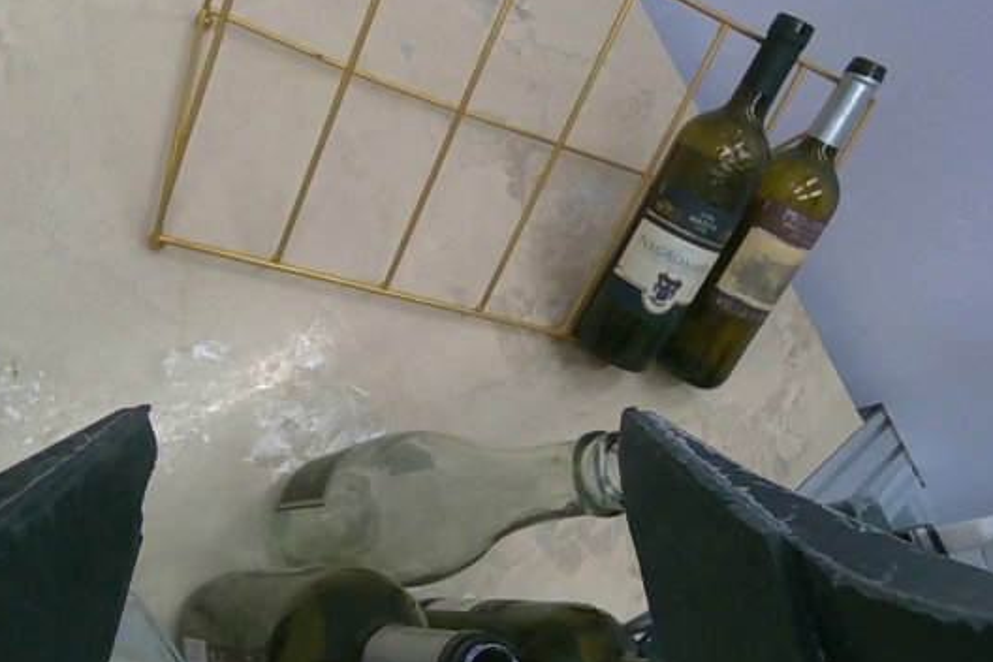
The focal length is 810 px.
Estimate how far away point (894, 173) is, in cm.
78.4
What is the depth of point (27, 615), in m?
0.094
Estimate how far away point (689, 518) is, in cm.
11.4
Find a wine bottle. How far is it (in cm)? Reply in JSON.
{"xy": [401, 504], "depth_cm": 39.3}
